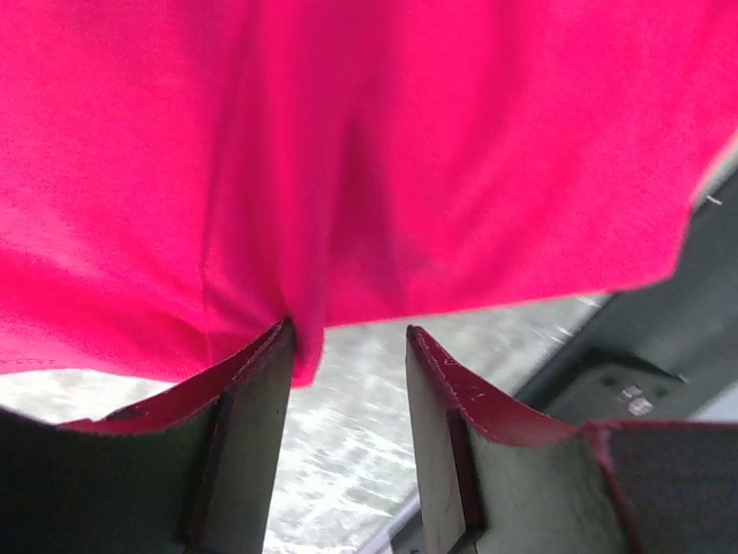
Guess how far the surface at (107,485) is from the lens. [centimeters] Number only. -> 5.0
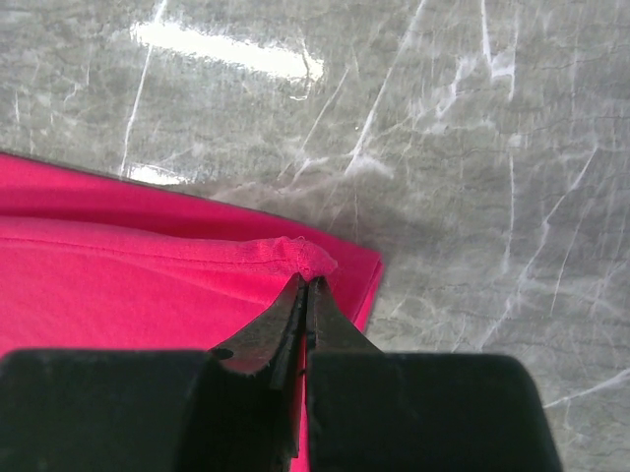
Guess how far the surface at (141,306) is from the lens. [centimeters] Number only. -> 24.9
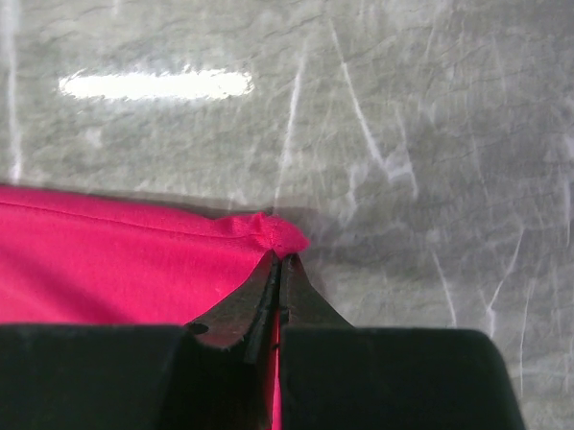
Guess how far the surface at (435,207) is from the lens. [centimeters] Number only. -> 14.0
